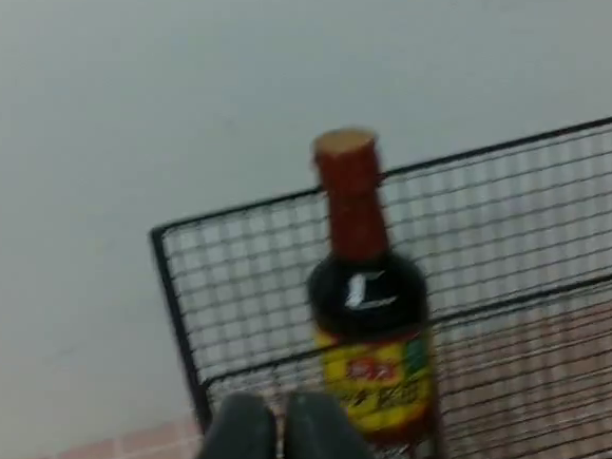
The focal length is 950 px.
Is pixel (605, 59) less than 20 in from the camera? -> No
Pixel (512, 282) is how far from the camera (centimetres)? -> ~77.4 cm
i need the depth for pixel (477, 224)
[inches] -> ~29.0 in
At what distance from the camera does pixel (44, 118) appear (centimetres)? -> ~59.3 cm
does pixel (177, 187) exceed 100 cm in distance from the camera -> No
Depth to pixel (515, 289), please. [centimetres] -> ~77.8 cm
